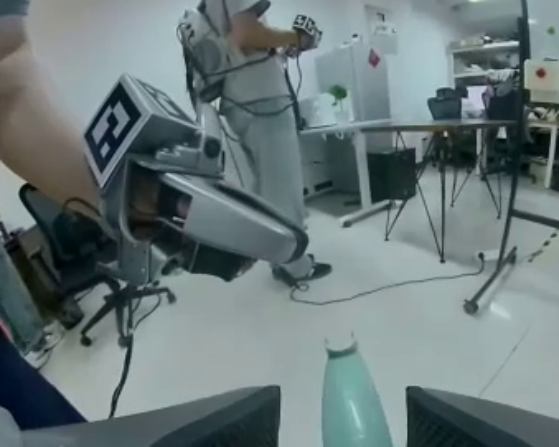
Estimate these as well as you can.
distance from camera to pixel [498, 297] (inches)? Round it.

37 inches

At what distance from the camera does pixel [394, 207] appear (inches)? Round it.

91 inches

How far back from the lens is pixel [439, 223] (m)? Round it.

1.81 meters

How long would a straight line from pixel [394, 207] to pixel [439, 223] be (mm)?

556 millimeters

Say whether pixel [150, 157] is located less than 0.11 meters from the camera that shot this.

no

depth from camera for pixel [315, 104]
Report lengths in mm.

2133 millimeters

